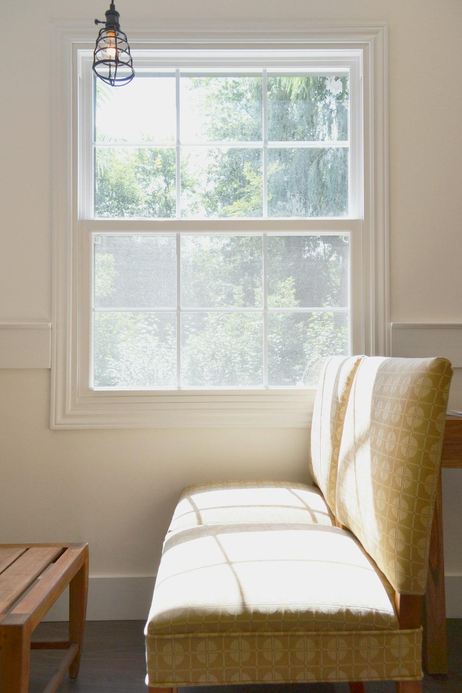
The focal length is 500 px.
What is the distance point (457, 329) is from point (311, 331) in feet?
2.03

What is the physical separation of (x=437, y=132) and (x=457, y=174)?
0.66 feet

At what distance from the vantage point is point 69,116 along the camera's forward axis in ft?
7.06

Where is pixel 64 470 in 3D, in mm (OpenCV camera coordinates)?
(-711, 530, 2127)

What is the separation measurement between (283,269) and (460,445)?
102cm

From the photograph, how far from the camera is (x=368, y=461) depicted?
1.28 meters

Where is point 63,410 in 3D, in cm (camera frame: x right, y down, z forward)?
(-72, 27, 212)

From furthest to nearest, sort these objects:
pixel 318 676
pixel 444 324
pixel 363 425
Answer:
pixel 444 324
pixel 363 425
pixel 318 676

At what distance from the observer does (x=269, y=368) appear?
2211 millimetres

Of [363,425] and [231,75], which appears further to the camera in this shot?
[231,75]

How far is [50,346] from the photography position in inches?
83.5

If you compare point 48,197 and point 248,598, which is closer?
point 248,598

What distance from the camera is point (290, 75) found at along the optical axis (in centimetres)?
226

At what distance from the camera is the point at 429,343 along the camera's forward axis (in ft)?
6.98

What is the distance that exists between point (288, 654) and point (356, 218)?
1729 millimetres

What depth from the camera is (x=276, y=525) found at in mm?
1513

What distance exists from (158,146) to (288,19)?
0.78 meters

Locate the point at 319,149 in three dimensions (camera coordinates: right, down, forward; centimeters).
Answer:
(40, -89, 225)

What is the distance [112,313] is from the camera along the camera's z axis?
220cm

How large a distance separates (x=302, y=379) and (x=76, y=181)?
1.31 meters

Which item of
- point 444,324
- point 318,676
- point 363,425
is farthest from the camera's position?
point 444,324

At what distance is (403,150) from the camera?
2170 mm
